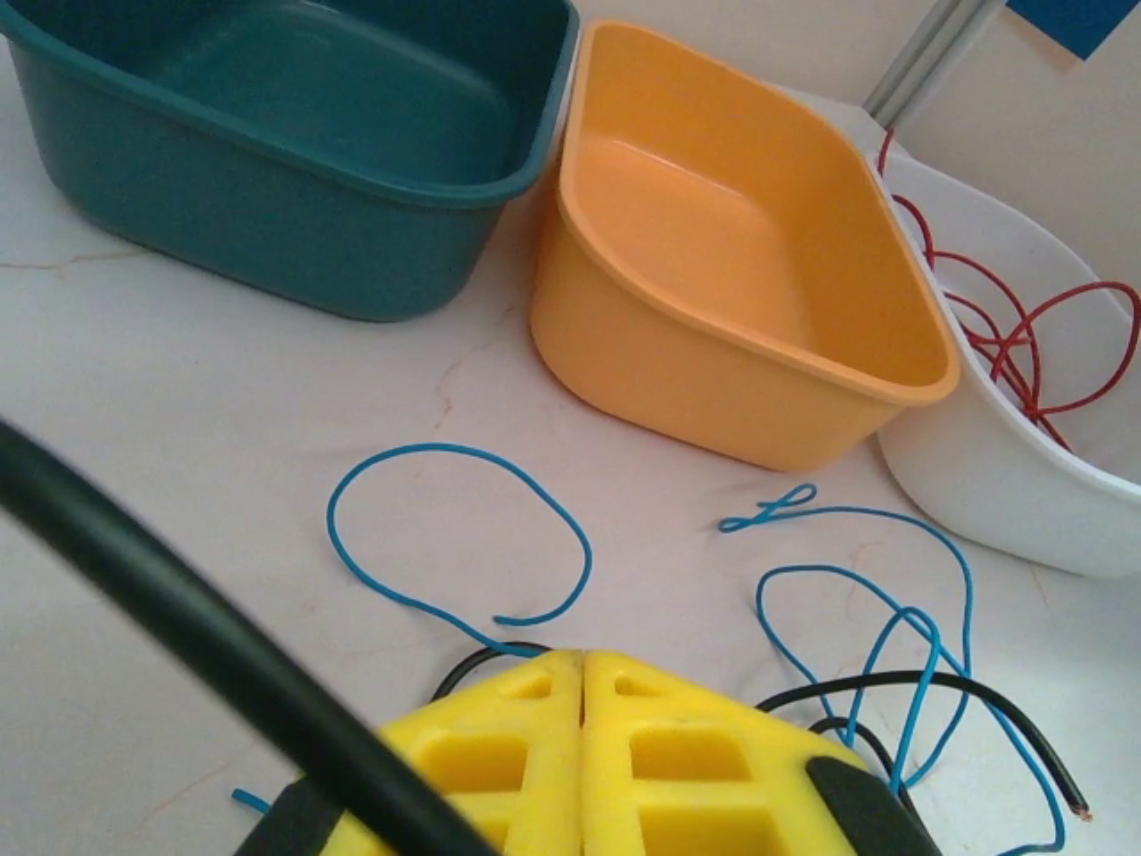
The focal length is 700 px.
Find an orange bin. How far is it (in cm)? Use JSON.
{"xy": [735, 302], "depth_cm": 34.7}
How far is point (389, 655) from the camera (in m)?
0.175
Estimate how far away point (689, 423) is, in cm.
25.2
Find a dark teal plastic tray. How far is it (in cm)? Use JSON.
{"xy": [279, 143], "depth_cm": 18.2}
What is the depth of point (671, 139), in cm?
40.2
